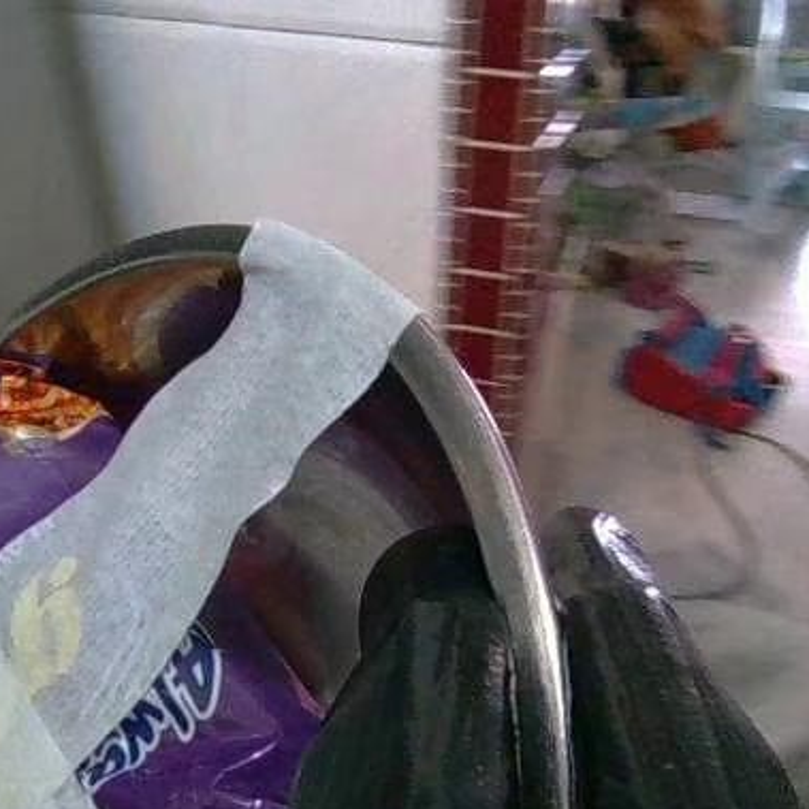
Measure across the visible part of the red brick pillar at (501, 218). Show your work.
True span ≈ 6.9 cm
Edge pixels: (452, 217), (537, 220)
Span in pixels = √((537 − 452)² + (220 − 217)²) = 85 px
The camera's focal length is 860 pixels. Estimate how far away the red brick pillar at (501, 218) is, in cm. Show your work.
Distance = focal length × true span ÷ span in pixels = 860 × 6.9 ÷ 85 = 69.8 cm
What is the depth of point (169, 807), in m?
0.095
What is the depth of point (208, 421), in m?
0.108
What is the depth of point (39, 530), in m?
0.118
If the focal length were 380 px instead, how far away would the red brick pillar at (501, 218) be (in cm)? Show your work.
Distance = focal length × true span ÷ span in pixels = 380 × 6.9 ÷ 85 = 30.8 cm
